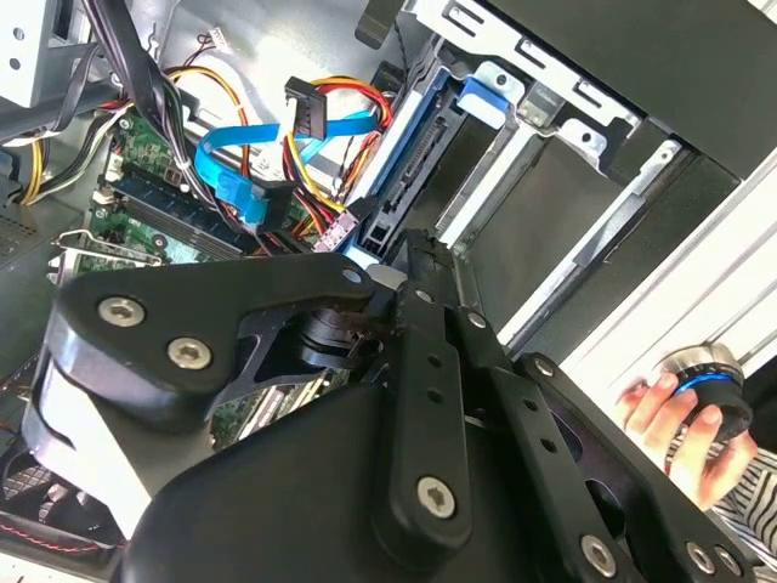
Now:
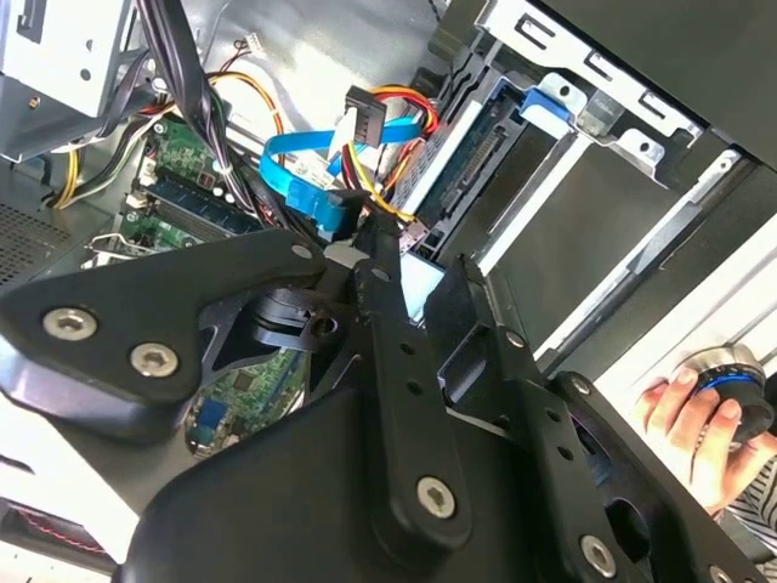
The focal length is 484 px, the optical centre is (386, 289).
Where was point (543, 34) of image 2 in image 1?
[471, 21]
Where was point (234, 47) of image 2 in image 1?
[198, 42]
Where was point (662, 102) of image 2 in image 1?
[597, 91]
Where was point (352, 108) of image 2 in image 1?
[292, 99]
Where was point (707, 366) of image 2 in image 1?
[685, 365]
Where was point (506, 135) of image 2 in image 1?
[447, 125]
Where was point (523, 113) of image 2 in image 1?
[460, 102]
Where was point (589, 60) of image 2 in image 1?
[520, 47]
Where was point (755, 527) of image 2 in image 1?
[740, 528]
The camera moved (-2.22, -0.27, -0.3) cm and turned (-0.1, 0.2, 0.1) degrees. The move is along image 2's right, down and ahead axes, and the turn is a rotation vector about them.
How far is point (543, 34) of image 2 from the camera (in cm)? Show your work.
In image 1: (471, 21)
Lens distortion: small
Corrected for the turn = (471, 21) rotated by (0.1, -0.2, -0.1) degrees = (469, 20)
Disparity in x = 469 - 543 = -74 px
Pixels from centre = 469 - 386 = 83 px
Depth = (focal length × move right - pixels from centre × move ahead) / disparity = (484 × (-2.22) - 83 × (-0.3)) / (-74) = (-1074.48 - (-24.9)) / (-74) = -1049.58 / (-74) = 14.2 cm
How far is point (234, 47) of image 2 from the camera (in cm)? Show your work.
In image 1: (198, 42)
Lens distortion: small
Corrected for the turn = (198, 42) rotated by (0.1, -0.2, -0.1) degrees = (195, 41)
Disparity in x = 195 - 234 = -39 px
Pixels from centre = 195 - 386 = -191 px
Depth = (focal length × move right - pixels from centre × move ahead) / disparity = (484 × (-2.22) - (-191) × (-0.3)) / (-39) = (-1074.48 - 57.3) / (-39) = -1131.78 / (-39) = 29.0 cm
